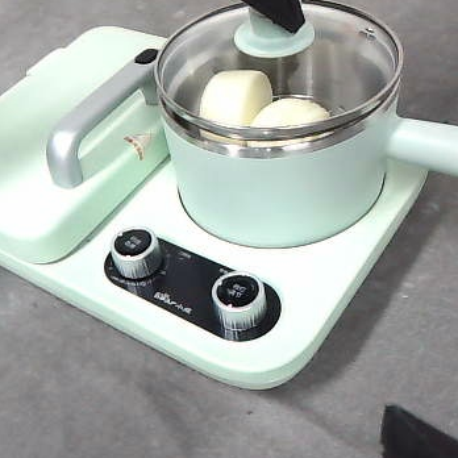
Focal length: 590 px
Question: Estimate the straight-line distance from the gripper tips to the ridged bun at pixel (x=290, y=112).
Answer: 31.5 cm

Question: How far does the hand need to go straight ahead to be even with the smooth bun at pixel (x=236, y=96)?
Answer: 31.8 cm

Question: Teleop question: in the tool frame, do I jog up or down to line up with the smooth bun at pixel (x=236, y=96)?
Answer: up

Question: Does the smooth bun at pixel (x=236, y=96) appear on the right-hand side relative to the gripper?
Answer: yep

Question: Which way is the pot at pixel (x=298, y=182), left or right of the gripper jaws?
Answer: right

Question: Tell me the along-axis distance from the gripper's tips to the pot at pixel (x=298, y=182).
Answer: 25.5 cm

